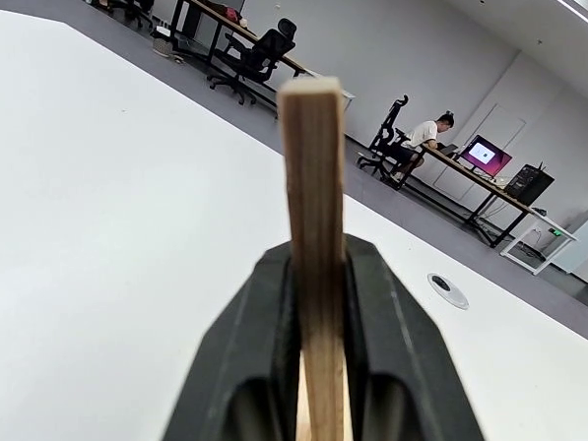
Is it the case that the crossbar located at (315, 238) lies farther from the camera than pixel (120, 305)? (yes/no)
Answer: no
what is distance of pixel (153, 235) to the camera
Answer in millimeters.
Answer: The depth is 232 mm.
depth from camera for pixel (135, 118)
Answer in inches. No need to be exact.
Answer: 15 in from the camera.
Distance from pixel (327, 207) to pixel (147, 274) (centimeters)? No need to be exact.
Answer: It's about 17 cm.
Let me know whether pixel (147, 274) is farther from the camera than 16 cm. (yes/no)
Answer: yes
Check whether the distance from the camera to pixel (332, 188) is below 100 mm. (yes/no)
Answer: yes
